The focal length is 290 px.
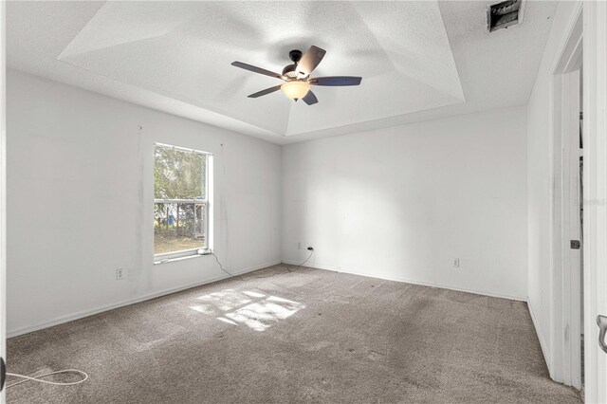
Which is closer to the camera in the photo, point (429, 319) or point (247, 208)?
point (429, 319)

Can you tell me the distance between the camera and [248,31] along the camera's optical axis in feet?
8.40

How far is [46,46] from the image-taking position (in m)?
2.40

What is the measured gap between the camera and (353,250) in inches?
198

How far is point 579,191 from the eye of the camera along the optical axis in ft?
6.22

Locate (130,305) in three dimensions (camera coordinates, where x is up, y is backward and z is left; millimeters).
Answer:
(-1243, -3488, 2072)

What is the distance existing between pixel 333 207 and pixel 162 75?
3310 millimetres

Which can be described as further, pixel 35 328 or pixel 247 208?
pixel 247 208

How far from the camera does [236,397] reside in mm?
1856

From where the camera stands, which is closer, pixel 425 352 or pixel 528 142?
pixel 425 352

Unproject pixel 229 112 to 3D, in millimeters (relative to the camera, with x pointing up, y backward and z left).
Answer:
(1236, -4020, 1014)

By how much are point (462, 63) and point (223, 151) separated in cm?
347

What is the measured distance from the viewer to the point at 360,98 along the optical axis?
155 inches

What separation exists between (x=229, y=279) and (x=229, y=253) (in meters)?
0.41

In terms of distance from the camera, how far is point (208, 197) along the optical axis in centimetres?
460

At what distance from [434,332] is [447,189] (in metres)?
2.17

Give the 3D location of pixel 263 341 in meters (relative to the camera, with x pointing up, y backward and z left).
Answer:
(-1.23, -2.57, 0.36)

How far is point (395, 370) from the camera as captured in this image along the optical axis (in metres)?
2.14

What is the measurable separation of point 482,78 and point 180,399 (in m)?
3.73

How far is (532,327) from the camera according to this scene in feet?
9.24

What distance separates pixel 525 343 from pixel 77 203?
454cm

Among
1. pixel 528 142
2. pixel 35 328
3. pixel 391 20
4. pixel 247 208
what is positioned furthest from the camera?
pixel 247 208

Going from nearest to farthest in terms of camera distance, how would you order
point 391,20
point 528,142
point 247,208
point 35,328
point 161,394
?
point 161,394, point 391,20, point 35,328, point 528,142, point 247,208
